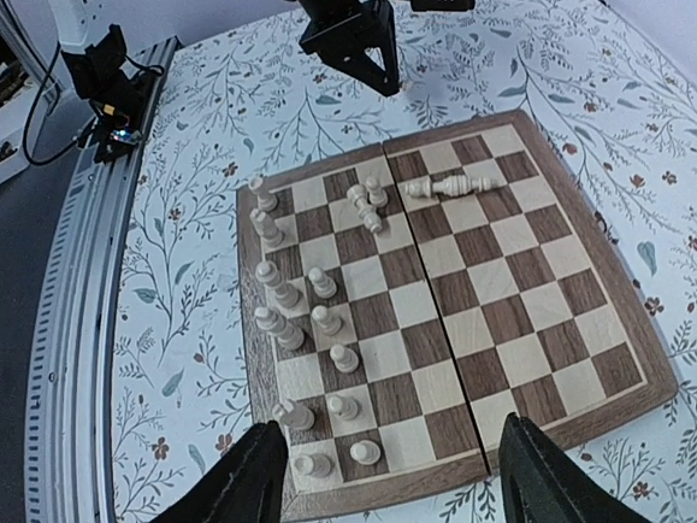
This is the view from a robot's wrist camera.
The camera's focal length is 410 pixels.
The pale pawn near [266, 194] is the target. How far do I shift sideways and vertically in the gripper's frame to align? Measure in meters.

left: 0.101 m, down: 0.030 m

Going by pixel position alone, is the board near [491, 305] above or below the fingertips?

above

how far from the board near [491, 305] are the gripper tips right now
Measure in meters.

0.194 m

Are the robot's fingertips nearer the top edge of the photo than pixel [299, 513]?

yes

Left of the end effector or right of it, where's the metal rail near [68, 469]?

left

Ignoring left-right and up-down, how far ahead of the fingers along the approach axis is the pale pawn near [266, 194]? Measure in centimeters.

26.1 cm

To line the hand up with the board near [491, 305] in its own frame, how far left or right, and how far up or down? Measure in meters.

right: 0.074 m, down: 0.075 m

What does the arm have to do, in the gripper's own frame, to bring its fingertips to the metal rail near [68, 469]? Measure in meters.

left: 0.295 m, down: 0.222 m, forward: 0.079 m

